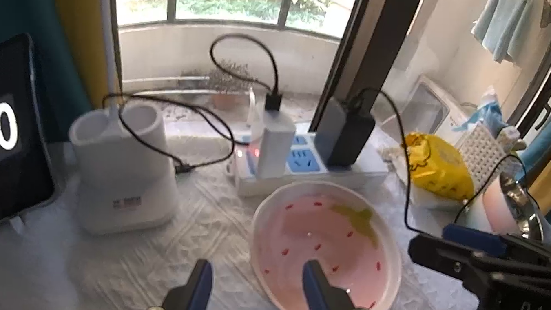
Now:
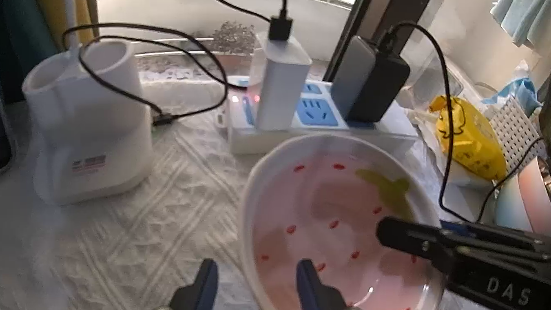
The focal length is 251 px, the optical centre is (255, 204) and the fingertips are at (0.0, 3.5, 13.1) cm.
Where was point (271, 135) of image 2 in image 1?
[268, 182]
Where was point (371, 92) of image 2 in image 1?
[344, 143]
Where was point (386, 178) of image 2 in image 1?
[354, 210]
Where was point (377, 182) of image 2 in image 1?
[347, 213]
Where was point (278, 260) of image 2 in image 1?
[276, 273]
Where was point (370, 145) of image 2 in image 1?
[341, 187]
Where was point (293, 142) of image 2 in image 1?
[286, 188]
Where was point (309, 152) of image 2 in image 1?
[297, 194]
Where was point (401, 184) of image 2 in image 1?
[366, 214]
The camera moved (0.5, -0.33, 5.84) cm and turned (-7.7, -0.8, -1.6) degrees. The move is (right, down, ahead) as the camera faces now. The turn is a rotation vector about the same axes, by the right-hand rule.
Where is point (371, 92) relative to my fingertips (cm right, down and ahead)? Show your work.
Match in image 1: (344, 143)
Lens distortion: too large to triangulate
Estimated depth ≈ 16.2 cm
Right of the camera ≈ 8.8 cm
Down from the camera ≈ -8.5 cm
From the fingertips = (right, down, depth) - fingertips = (8.8, -8.5, 16.2) - (0.0, 3.5, 13.1) = (8.8, -12.0, 3.1) cm
Would closing now pinch that exact spot? no
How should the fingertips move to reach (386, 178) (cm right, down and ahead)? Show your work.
Match in image 1: (354, 210)
Lens distortion: too large to triangulate
Estimated depth ≈ 14.2 cm
Right of the camera ≈ 8.3 cm
Down from the camera ≈ -1.6 cm
From the fingertips = (right, down, depth) - fingertips = (8.3, -1.6, 14.2) - (0.0, 3.5, 13.1) = (8.3, -5.1, 1.1) cm
Would closing now pinch that exact spot? no
